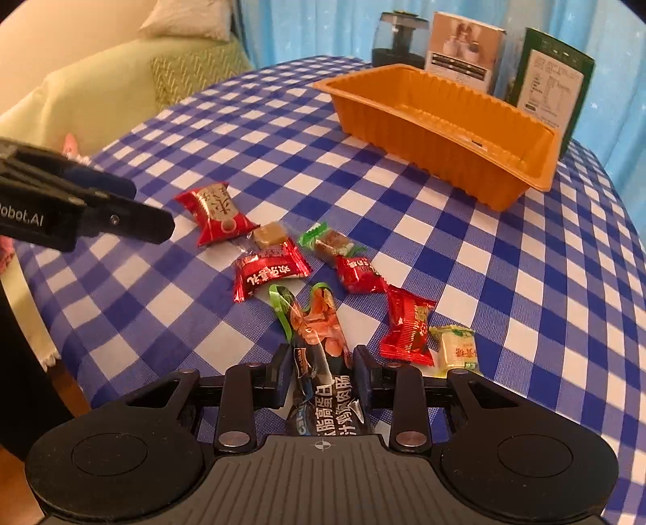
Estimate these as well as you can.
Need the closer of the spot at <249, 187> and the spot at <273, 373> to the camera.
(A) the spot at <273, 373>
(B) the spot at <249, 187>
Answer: (A) the spot at <273, 373>
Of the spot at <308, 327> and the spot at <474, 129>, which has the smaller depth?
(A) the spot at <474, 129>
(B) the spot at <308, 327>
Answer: (B) the spot at <308, 327>
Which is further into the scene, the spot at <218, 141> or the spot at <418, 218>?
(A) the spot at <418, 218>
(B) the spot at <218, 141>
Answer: (B) the spot at <218, 141>
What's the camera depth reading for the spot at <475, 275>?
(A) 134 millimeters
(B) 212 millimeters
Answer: (B) 212 millimeters
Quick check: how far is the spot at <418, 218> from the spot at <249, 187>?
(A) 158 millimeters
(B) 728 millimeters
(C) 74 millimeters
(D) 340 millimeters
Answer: (A) 158 millimeters
